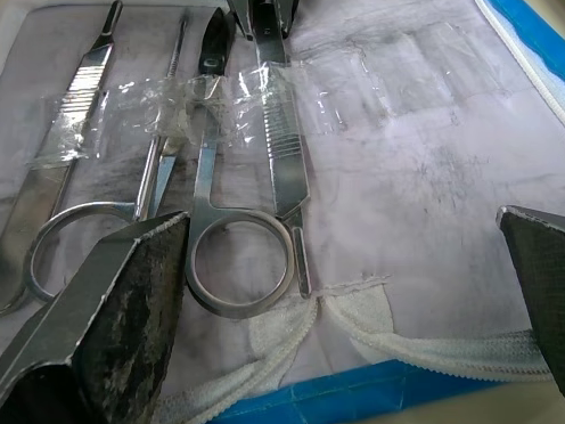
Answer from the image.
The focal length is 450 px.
how far away is the surface at [166, 251] from the camera in this shot
A. 246 mm
B. 411 mm
C. 147 mm
D. 88 mm
Answer:
D
Need the camera-distance difference: the surface at [187, 186] minus the surface at [469, 355].
A. 147 mm
B. 321 mm
C. 67 mm
D. 31 mm
Answer:
D
How far into the scene is the surface at [265, 420], counting from the camera?
A. 173 mm
B. 83 mm
C. 359 mm
Answer:
B
What's the depth of the surface at [18, 311] in this frame?
A. 56 mm
B. 96 mm
C. 33 mm
Answer:
B
